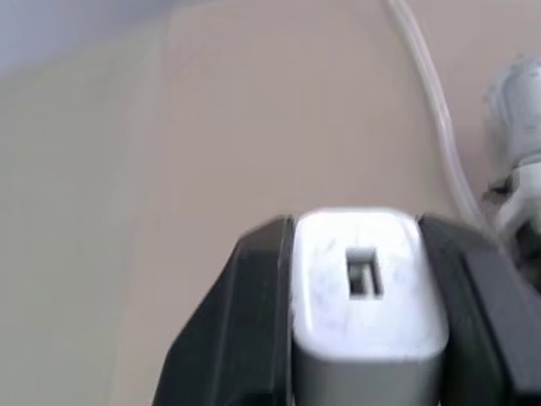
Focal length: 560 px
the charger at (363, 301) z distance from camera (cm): 7.7
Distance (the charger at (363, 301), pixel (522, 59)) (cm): 38.4
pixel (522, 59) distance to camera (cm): 39.7
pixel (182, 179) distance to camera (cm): 44.5
